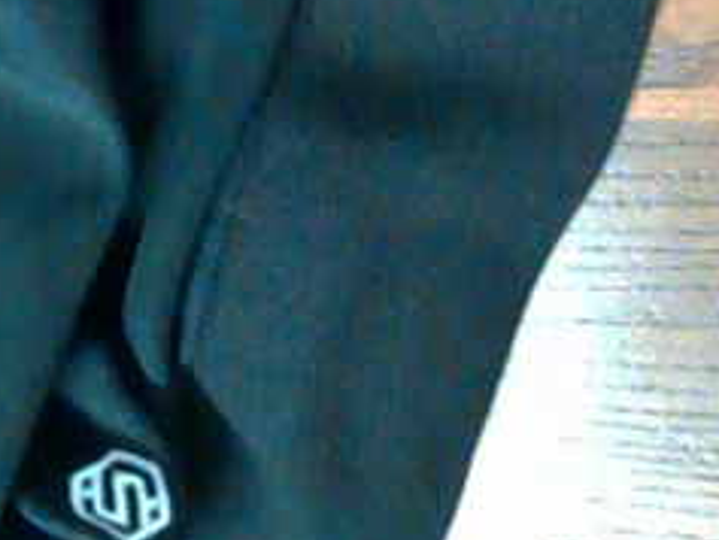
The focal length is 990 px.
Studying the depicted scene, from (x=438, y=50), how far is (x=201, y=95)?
41 mm

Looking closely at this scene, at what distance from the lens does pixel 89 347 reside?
0.585 ft

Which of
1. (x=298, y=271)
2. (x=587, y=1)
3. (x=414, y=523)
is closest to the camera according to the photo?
(x=587, y=1)

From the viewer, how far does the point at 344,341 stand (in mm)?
186

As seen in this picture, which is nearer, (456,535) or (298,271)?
(298,271)

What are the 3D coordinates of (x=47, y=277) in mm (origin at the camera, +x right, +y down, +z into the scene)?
(-57, 1, 173)

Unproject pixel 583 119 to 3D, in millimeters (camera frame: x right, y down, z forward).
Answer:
(36, -25, 169)

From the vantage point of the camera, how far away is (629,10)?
0.161 m

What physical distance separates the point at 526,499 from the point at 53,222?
10.6 centimetres

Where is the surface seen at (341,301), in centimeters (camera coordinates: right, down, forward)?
(-0.4, 0.6, 18.3)

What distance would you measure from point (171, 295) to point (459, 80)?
0.064 metres

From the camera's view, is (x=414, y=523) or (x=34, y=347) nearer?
(x=34, y=347)

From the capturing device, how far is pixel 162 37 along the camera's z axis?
0.171 m

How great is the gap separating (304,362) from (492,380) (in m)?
0.035

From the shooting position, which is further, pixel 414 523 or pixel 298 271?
pixel 414 523

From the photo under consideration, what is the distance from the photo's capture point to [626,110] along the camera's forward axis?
0.551ft

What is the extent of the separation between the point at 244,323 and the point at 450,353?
0.128 ft

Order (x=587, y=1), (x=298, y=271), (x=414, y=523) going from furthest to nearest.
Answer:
(x=414, y=523), (x=298, y=271), (x=587, y=1)

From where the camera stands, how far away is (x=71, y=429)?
0.584ft

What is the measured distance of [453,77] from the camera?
16.8cm

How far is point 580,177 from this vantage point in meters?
0.173

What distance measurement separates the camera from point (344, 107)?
171mm
